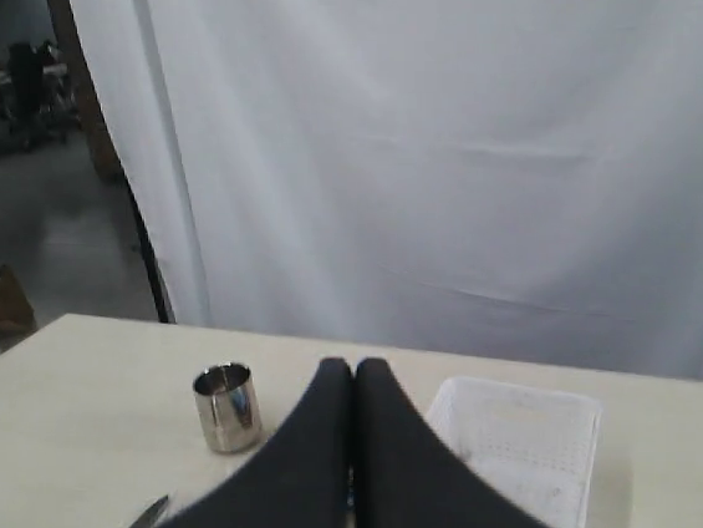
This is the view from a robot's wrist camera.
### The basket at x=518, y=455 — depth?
63.5 cm

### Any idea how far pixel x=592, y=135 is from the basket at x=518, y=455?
57.2 cm

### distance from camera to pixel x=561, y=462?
61.4 cm

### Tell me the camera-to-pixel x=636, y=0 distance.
89.5 cm

